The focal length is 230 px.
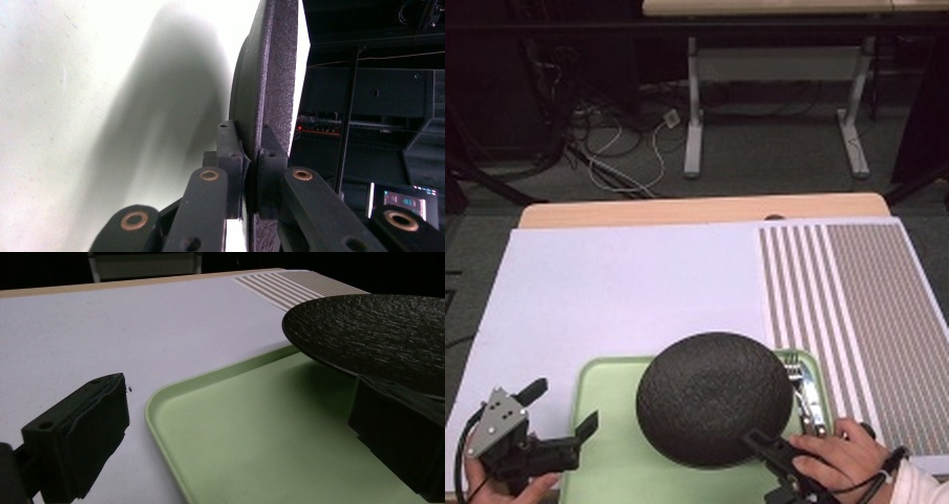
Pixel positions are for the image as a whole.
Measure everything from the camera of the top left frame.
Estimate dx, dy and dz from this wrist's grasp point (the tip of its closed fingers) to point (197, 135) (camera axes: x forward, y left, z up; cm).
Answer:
(11.4, 3.3, -0.3)

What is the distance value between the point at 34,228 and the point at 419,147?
235.4 cm

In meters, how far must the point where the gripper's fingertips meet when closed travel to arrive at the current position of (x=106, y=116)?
0.088

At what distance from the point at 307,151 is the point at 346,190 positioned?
15.73 inches

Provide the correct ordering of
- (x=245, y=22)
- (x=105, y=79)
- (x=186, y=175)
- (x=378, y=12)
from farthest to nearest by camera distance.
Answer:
(x=378, y=12) > (x=245, y=22) > (x=186, y=175) > (x=105, y=79)

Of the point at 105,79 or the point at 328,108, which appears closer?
the point at 105,79

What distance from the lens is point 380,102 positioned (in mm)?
1428

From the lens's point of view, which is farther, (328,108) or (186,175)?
(328,108)

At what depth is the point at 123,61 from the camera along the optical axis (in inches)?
5.82

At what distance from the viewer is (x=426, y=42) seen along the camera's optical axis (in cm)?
113.1

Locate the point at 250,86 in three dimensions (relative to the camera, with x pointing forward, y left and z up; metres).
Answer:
(0.093, -0.011, 0.016)

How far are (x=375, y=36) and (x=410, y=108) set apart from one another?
0.507m

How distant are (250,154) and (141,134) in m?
0.106

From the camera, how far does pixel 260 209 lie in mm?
81

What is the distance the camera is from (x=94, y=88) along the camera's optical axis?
0.440 feet

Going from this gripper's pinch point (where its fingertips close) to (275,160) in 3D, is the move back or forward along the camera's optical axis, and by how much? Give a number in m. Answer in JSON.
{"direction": "back", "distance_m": 0.035}

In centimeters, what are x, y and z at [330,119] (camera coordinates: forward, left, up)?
(181.0, -85.9, 5.0)

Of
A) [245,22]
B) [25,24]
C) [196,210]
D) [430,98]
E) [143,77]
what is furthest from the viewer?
[430,98]

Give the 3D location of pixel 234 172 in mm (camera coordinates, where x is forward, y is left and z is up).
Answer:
(80, -4, -17)

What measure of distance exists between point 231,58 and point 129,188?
0.179 metres

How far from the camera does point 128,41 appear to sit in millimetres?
150

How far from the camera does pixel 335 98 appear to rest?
1.511 m

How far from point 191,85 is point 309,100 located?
1529 mm

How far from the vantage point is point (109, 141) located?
0.481 feet

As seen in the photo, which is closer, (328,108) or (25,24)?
(25,24)

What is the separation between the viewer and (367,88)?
1454mm

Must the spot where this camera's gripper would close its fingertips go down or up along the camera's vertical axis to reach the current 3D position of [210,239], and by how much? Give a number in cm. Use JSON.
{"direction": "down", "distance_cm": 1.7}
